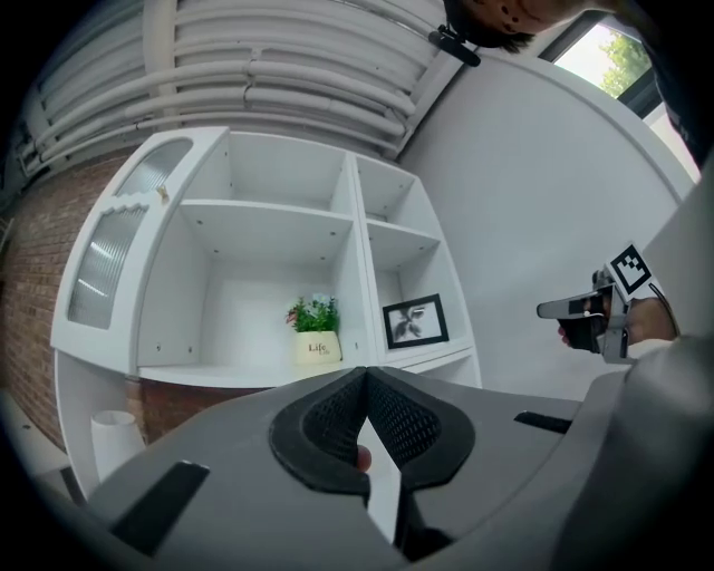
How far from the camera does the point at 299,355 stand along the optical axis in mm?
357

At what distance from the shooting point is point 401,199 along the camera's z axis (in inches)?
26.09

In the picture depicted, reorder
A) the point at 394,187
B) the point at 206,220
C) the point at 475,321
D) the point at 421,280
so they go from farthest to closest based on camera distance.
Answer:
the point at 475,321 > the point at 394,187 > the point at 421,280 > the point at 206,220

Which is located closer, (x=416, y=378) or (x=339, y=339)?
(x=416, y=378)

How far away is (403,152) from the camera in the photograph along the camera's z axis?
1.150m

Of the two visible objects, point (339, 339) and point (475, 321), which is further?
point (475, 321)

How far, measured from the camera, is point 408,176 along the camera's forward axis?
0.570 meters

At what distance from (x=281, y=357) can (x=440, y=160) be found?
126.3 cm

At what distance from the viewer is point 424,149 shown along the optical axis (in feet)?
3.096

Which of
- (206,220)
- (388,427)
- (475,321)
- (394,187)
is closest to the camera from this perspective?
(388,427)

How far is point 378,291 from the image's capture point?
61.0 cm

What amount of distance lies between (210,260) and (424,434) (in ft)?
1.949

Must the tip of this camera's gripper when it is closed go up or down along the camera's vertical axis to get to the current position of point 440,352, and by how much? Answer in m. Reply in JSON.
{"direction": "down", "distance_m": 0.094}

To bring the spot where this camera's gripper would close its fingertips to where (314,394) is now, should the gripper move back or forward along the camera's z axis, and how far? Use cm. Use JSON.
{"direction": "back", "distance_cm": 3.9}

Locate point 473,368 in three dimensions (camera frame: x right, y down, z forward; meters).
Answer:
(0.291, 0.215, 0.357)

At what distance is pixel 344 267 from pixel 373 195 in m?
0.409

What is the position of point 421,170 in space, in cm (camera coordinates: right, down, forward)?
(42.1, -78.5, 98.9)

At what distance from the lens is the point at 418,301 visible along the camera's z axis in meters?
0.397

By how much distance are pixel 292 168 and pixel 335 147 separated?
16.1 cm

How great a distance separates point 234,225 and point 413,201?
1.941 ft

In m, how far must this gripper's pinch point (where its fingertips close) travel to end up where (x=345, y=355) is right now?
0.302

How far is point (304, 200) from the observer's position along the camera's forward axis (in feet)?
2.025

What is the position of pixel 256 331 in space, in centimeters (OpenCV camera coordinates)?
(-28.1, 12.9, 40.9)

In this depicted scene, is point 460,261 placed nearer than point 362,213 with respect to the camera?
No

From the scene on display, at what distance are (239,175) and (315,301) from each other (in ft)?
1.763

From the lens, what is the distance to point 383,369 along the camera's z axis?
4.00 inches

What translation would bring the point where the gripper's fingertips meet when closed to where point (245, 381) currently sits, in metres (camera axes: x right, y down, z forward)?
(-0.165, 0.082, 0.079)
